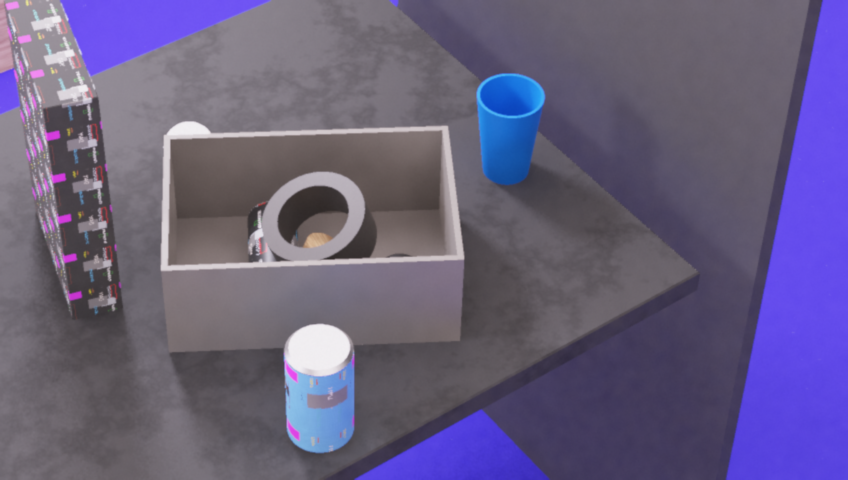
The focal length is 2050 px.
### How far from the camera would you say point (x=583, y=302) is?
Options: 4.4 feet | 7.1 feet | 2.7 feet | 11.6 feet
7.1 feet

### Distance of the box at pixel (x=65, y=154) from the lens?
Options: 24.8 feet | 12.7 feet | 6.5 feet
6.5 feet

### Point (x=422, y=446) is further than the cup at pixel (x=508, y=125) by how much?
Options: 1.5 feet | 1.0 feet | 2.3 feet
2.3 feet

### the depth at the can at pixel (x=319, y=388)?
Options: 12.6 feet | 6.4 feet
6.4 feet

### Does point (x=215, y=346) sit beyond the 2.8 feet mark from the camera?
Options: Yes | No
Yes

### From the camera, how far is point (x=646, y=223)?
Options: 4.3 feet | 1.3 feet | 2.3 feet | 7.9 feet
7.9 feet

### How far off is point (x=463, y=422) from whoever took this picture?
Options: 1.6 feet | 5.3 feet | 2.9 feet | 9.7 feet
9.7 feet

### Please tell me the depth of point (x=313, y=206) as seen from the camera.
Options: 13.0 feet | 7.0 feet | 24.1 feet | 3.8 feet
7.0 feet

